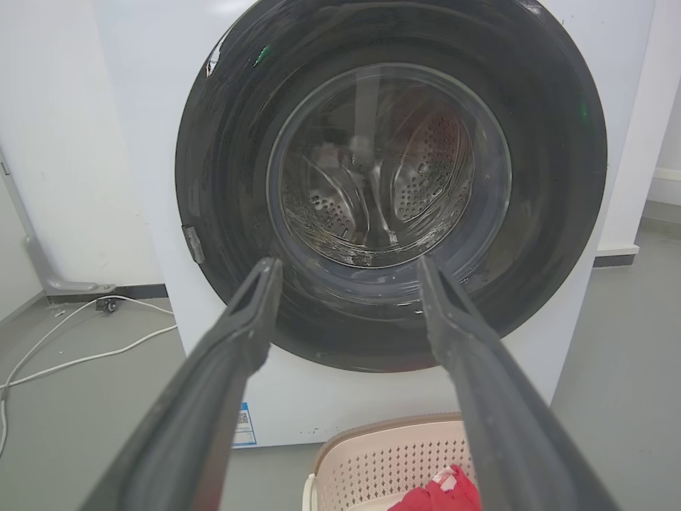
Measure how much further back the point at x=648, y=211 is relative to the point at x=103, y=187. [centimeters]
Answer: About 37.5 cm further away.
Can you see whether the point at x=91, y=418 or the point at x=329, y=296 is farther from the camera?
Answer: The point at x=91, y=418 is the more distant one.
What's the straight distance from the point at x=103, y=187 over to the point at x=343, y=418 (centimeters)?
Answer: My estimate is 93.7 cm.
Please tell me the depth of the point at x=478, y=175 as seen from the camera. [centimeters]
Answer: Close to 45.3 cm.
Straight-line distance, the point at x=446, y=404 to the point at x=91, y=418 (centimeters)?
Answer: About 75.3 cm.
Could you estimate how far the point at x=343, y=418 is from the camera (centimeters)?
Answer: Around 61.1 cm.
